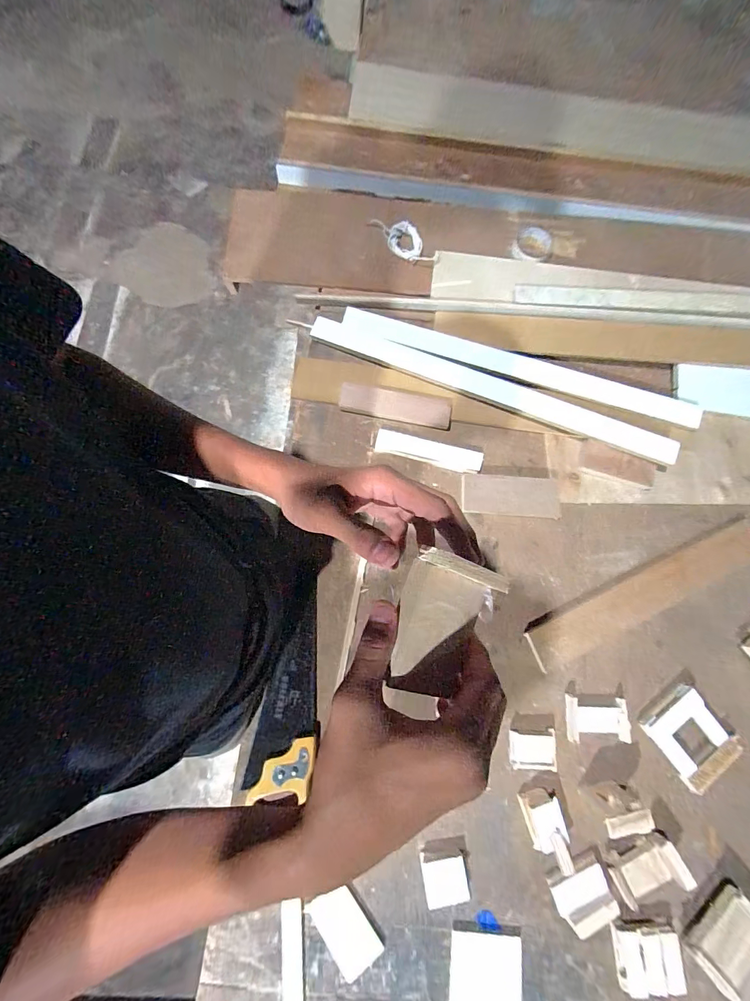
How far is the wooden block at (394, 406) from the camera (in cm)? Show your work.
Edge pixels: (338, 396), (450, 416)
Actual size ≈ 22.4 cm
Apparent size = √((450 − 338)² + (416 − 396)²) = 114 px
Focal length ≈ 380 px
Distance = focal length × actual size / apparent size = 380 × 22.4 / 114 = 74.7 cm
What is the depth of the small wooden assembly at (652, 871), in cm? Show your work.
Edge pixels: (617, 887), (681, 857)
Actual size ≈ 10.4 cm
Apparent size = √((681 − 617)² + (887 − 857)²) = 71 px
Distance = focal length × actual size / apparent size = 380 × 10.4 / 71 = 55.7 cm
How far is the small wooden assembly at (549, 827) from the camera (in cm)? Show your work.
Edge pixels: (536, 787), (564, 876)
Actual size ≈ 13.8 cm
Apparent size = √((564 − 536)² + (876 − 787)²) = 93 px
Distance = focal length × actual size / apparent size = 380 × 13.8 / 93 = 56.4 cm
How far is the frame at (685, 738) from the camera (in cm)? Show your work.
Edge pixels: (657, 699), (723, 774)
Actual size ≈ 16.2 cm
Apparent size = √((723 − 657)² + (774 − 699)²) = 100 px
Distance = focal length × actual size / apparent size = 380 × 16.2 / 100 = 61.6 cm
